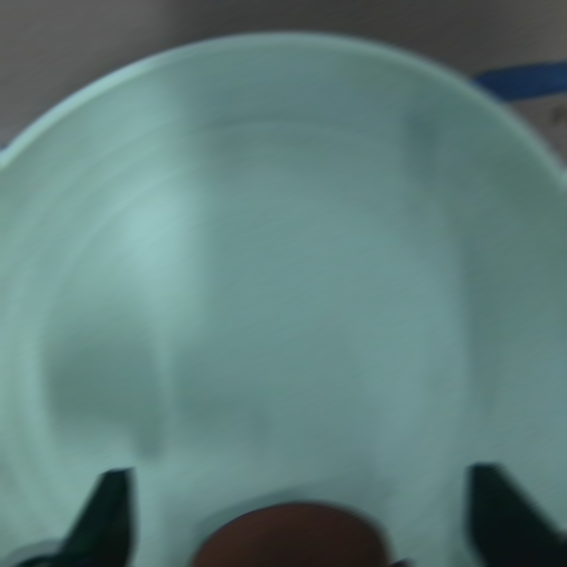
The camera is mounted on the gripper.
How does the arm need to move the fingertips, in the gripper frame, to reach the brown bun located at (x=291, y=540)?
left: 0.1 centimetres, down: 2.1 centimetres, forward: 0.4 centimetres
